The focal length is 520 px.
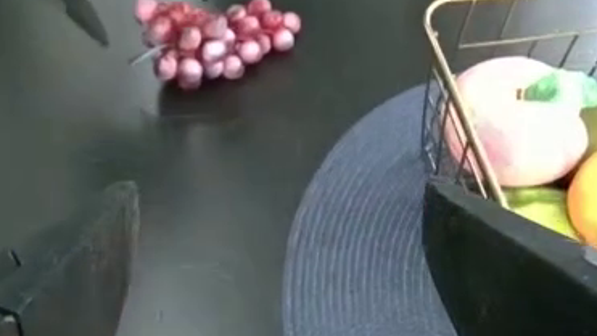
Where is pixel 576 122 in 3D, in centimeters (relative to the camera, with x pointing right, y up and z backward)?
(14.2, 2.4, -28.3)

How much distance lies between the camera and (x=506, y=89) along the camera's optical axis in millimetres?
291

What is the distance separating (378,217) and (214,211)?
109mm

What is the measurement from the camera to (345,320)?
1.055ft

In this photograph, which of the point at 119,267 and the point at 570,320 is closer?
the point at 570,320

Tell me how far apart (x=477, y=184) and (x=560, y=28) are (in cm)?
20.9

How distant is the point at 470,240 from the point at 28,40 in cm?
43.6

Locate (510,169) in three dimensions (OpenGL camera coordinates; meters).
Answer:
(0.112, 0.000, -0.292)

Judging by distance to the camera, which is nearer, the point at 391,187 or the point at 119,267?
the point at 119,267

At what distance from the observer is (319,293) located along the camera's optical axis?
0.329 m

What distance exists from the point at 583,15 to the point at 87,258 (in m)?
0.500

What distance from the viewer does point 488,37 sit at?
1.469ft

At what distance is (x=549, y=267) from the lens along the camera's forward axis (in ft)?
0.242

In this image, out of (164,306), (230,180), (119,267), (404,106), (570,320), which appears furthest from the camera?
(404,106)

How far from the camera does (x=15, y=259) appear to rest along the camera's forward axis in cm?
6.9

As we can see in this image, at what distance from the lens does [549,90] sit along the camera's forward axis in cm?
28.6

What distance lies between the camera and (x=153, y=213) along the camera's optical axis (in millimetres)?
348

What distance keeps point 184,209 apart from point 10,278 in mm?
291

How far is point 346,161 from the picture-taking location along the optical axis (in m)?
0.376

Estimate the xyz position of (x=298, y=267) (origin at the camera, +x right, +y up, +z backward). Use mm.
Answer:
(-1, -62, -336)

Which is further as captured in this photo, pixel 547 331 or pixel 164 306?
pixel 164 306

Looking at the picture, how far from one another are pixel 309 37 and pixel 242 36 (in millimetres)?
70

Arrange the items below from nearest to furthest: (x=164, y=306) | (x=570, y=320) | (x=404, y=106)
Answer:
(x=570, y=320) → (x=164, y=306) → (x=404, y=106)
